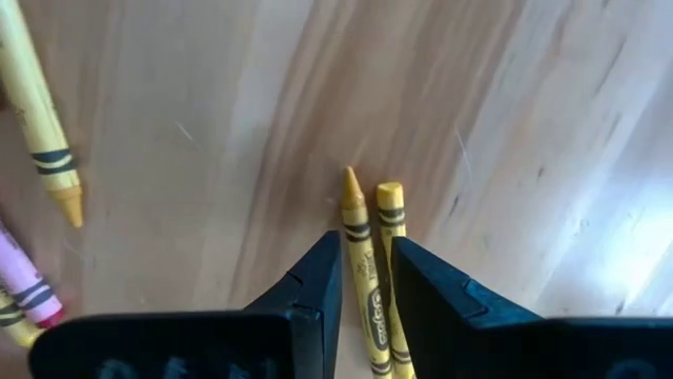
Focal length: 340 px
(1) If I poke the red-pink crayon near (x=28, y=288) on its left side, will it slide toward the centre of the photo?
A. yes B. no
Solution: A
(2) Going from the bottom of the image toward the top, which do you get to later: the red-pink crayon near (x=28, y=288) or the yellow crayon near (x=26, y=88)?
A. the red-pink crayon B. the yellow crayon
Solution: B
